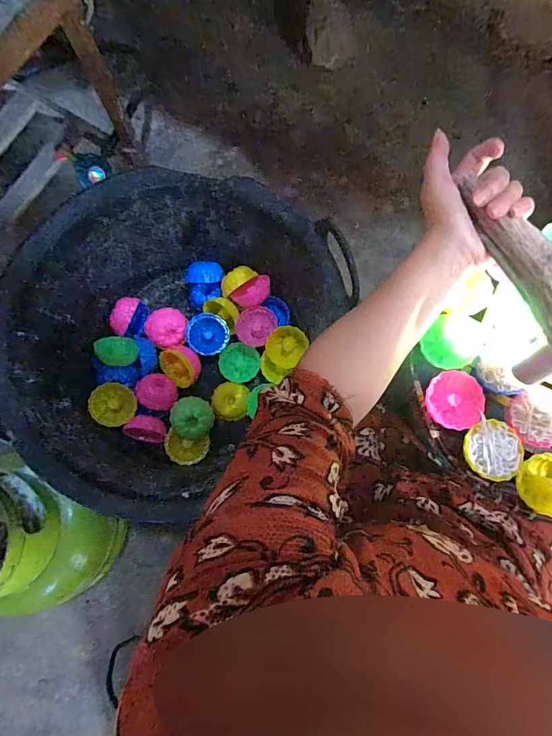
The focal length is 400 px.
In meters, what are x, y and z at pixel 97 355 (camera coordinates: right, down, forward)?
(-0.255, -0.014, 0.592)

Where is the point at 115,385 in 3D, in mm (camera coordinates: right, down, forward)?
(-227, 28, 580)

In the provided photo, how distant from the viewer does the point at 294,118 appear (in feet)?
3.430

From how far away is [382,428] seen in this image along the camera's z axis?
1.928 feet

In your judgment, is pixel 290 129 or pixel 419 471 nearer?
pixel 419 471

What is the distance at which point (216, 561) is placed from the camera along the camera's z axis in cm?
20.8

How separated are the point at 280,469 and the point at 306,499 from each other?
1.13 inches

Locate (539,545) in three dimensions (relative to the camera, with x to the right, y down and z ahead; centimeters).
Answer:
(36.1, 24.4, 50.7)

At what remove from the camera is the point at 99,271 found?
0.592m

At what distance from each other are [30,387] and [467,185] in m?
0.517

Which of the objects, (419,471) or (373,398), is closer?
(373,398)

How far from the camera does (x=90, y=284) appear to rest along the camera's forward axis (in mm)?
586

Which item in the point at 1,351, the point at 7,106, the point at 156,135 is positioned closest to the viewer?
the point at 1,351

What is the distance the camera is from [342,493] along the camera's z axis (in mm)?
518

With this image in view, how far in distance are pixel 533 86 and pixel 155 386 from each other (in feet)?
4.075

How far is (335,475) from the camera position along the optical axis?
0.939ft

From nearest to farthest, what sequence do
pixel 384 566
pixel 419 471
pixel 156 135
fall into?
pixel 384 566
pixel 419 471
pixel 156 135

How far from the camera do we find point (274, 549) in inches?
8.33

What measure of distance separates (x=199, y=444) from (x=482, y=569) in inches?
15.93

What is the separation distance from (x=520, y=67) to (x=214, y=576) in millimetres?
1405

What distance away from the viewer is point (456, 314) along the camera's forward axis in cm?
45.6

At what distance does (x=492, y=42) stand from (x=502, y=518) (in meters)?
1.205

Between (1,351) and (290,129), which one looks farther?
(290,129)
